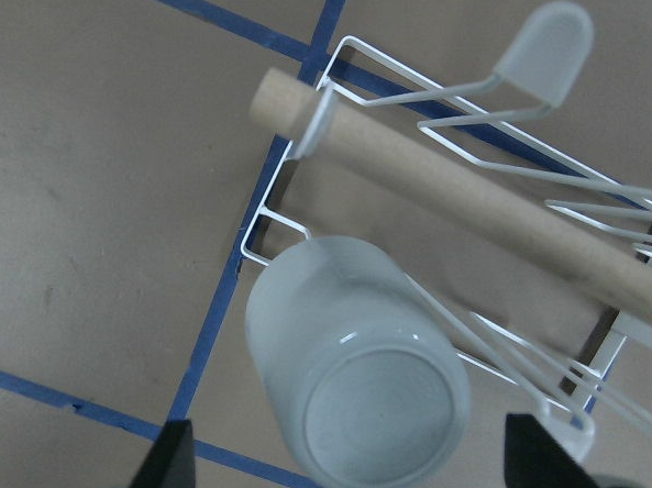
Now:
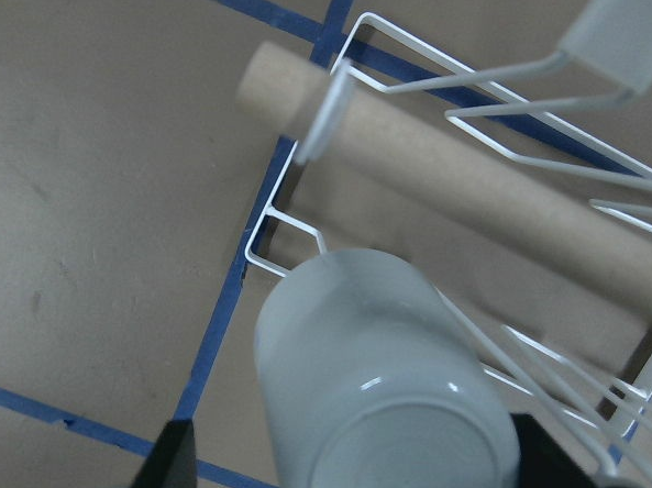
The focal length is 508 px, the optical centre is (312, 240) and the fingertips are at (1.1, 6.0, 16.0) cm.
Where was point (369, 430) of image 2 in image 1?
[350, 373]
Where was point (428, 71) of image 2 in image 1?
[403, 88]
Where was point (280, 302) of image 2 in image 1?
[272, 279]
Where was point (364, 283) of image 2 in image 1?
[343, 262]
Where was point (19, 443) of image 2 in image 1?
[29, 427]
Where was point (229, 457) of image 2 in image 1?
[227, 437]
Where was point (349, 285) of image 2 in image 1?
[330, 264]
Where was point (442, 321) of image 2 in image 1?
[408, 292]
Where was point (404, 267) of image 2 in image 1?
[375, 250]
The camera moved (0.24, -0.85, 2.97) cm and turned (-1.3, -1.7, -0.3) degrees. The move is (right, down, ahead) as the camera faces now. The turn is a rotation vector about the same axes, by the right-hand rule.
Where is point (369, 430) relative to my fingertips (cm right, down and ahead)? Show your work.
Same point in image 1: (350, 373)
Lens distortion: small
Without the rotation = (350, 373) rotated by (1.3, 1.7, 0.3) degrees = (364, 361)
Parallax in y = 361 - 430 = -69 px
Pixels from centre = 361 - 240 = 121 px
Depth = (focal length * move down - pixels from centre * move ahead) / parallax = (508 * (-0.85) - 121 * 2.97) / (-69) = (-431.8 - 359.37) / (-69) = -791.17 / (-69) = 11.5 cm
Right of the camera = (x - centre x) * depth / focal length = (369 - 312) * 11.5 / 508 = 1.3 cm
Down from the camera = (y - centre y) * depth / focal length = (430 - 240) * 11.5 / 508 = 4.3 cm
From the fingertips = (right, down, depth) - fingertips = (1.3, 4.3, 11.5) - (1.1, 6.0, 16.0) = (0.2, -1.7, -4.5) cm
Between the fingers? no
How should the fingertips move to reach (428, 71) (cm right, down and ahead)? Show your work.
Same point in image 1: (403, 88)
Lens distortion: small
Without the rotation = (403, 88) rotated by (1.3, 1.7, 0.3) degrees = (420, 75)
Parallax in x = 420 - 428 = -8 px, too small to triangulate
Estimated depth ≈ 25.1 cm
Right of the camera = (x - centre x) * depth / focal length = (428 - 312) * 25.1 / 508 = 5.7 cm
Down from the camera = (y - centre y) * depth / focal length = (71 - 240) * 25.1 / 508 = -8.4 cm
From the fingertips = (right, down, depth) - fingertips = (5.7, -8.4, 25.1) - (1.1, 6.0, 16.0) = (4.6, -14.4, 9.1) cm
Between the fingers? no
